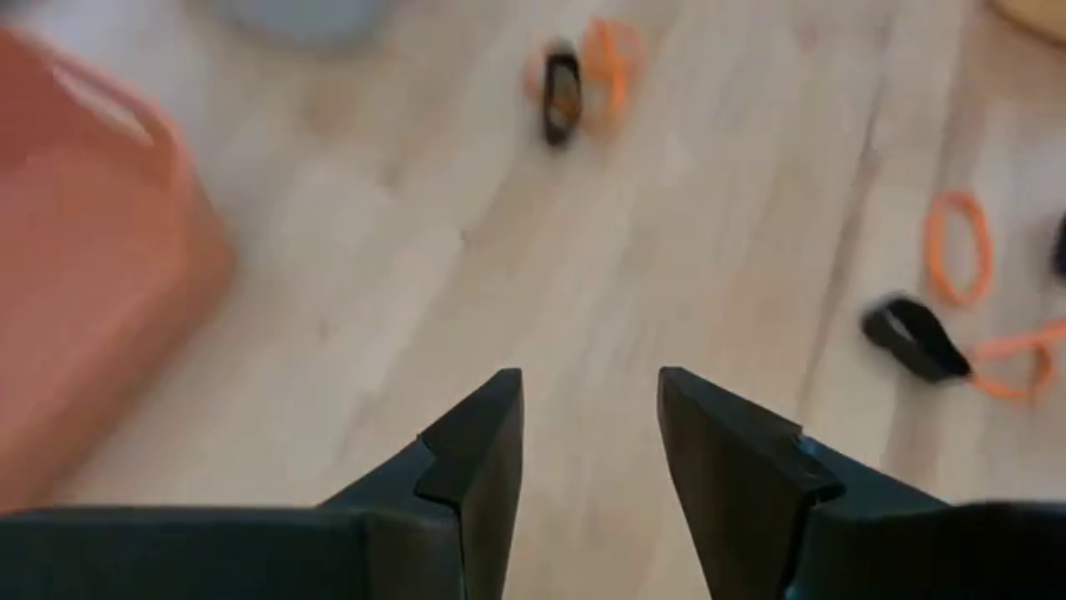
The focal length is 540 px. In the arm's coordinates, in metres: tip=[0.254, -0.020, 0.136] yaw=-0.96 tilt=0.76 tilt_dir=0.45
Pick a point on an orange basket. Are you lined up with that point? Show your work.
Orange basket: at (117, 255)
Going straight down, the gripper lands at: (511, 470)
Error right in the image ≈ -0.190 m
Error up in the image ≈ 0.094 m
Image right, in the arm's axes = (cos(yaw), sin(yaw)) = (cos(-0.96), sin(-0.96)) = (0.574, -0.819)
Image up, in the arm's axes = (-sin(yaw), cos(yaw)) = (0.819, 0.574)
Move = error right · image right + error up · image up = -0.190 · (0.574, -0.819) + 0.094 · (0.819, 0.574) = (-0.032, 0.210) m
Goal = tip + move = (0.254, -0.020) + (-0.032, 0.210) = (0.222, 0.190) m
Length of the move = √((-0.032)² + 0.210²) = 0.212 m
Lined up (within 0.02 m)? 0.212 ≥ 0.02, so no
